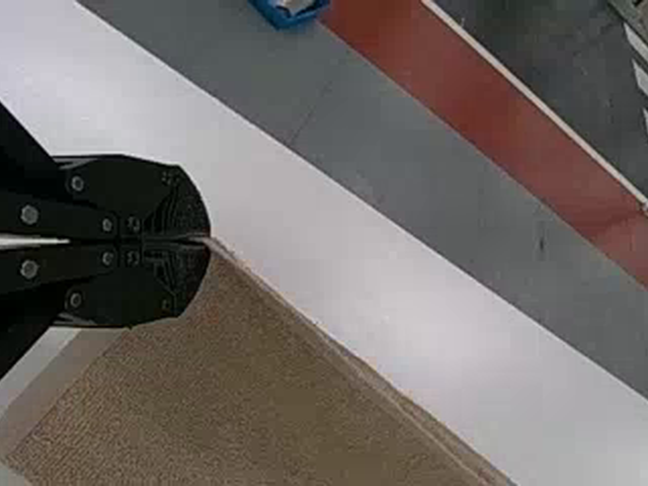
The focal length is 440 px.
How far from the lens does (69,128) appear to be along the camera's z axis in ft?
1.03

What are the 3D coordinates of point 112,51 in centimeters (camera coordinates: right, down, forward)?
(-16.3, -14.8, 34.9)

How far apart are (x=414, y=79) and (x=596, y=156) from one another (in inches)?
64.72

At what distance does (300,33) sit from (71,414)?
1.79 metres

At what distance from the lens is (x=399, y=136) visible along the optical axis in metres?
1.82

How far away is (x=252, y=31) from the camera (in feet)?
5.39

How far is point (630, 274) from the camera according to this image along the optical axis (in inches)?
93.85

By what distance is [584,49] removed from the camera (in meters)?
3.77

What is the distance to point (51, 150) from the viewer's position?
0.30 meters

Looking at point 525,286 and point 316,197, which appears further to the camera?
point 525,286

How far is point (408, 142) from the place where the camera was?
1.83m

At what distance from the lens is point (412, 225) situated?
1.62m

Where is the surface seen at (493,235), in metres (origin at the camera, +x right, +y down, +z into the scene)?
(0.737, -0.031, 1.855)

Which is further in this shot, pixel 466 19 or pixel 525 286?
pixel 466 19

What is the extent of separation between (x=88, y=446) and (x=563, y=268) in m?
2.20

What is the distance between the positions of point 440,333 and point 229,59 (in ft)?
4.61

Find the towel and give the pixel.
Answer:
[241,393]

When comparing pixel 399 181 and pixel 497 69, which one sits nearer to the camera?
pixel 399 181
